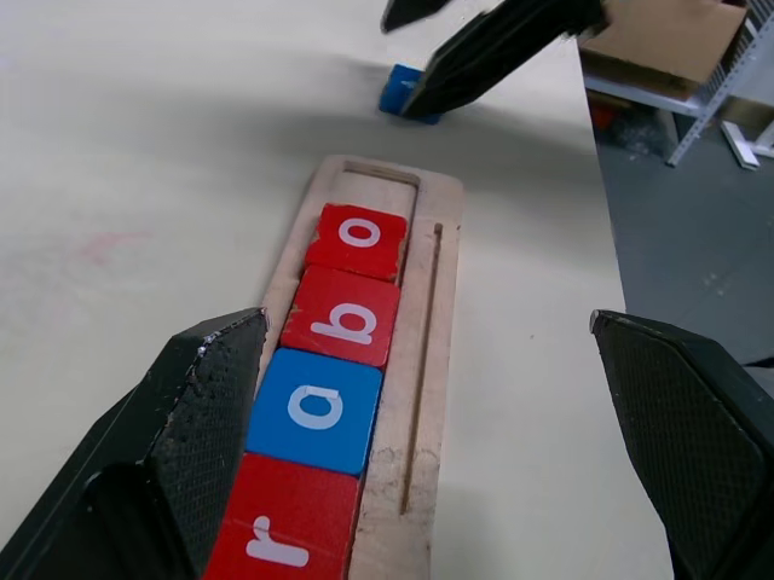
The scene depth at the red block at (358, 241) is 15.6 cm.
The red block at (358, 241) is roughly 2.9 cm across.
